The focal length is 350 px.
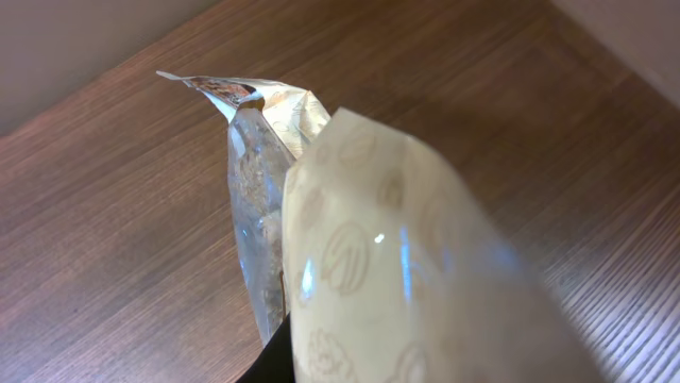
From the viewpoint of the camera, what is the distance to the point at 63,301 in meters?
0.33

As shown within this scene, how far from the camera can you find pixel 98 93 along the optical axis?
38.8 cm

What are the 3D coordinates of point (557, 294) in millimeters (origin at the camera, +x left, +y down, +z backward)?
(-220, 103, -340)

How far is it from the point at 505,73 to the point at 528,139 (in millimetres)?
87

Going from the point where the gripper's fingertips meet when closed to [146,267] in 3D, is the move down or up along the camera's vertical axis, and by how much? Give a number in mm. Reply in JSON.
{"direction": "down", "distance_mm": 41}

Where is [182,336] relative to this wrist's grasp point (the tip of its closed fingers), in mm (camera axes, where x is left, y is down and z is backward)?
(144, 101, -224)

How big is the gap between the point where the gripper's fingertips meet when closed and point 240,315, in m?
0.26

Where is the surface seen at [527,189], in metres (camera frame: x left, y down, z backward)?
(-0.206, -0.001, -0.370)

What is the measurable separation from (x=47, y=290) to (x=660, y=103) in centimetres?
69.5

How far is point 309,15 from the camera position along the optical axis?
0.43 meters

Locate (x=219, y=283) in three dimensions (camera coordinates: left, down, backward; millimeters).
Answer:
(114, 90, -334)

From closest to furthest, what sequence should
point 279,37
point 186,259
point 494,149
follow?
point 186,259 → point 494,149 → point 279,37

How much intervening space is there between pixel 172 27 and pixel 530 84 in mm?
435

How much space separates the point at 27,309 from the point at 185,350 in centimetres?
15.7

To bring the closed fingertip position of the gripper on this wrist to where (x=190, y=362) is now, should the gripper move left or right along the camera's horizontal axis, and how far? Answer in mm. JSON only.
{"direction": "left", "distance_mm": 133}

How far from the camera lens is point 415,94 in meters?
0.40

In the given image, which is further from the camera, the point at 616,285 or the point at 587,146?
the point at 587,146

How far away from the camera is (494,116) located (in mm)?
395

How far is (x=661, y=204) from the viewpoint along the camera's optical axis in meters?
0.37

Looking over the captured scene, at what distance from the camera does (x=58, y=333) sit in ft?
1.04

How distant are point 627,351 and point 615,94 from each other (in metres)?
0.29

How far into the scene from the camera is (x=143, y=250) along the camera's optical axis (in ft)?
1.12

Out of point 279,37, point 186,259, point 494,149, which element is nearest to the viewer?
point 186,259

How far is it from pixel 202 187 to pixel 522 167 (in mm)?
346

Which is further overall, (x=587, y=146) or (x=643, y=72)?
(x=643, y=72)

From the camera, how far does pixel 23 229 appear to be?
0.34 metres
